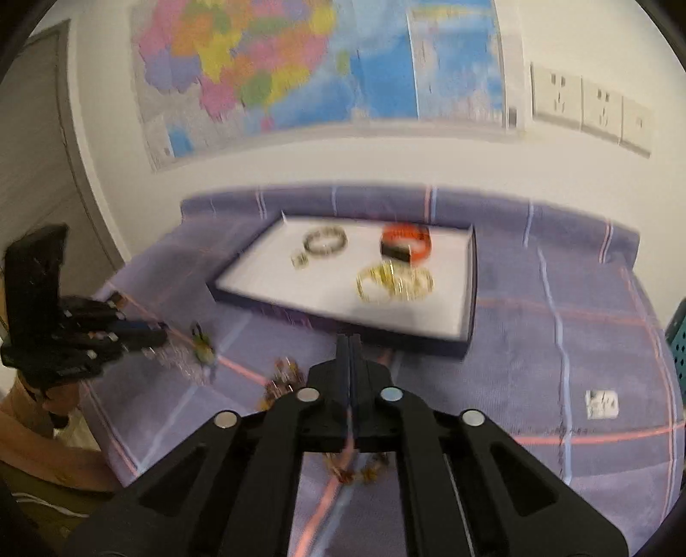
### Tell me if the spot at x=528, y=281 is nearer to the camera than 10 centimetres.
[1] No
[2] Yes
1

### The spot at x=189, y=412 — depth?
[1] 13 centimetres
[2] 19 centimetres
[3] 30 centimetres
2

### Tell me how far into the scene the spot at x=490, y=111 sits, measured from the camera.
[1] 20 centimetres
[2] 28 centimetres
2

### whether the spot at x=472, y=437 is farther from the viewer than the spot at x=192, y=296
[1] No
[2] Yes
1

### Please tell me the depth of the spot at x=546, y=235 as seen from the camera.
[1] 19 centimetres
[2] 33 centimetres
2

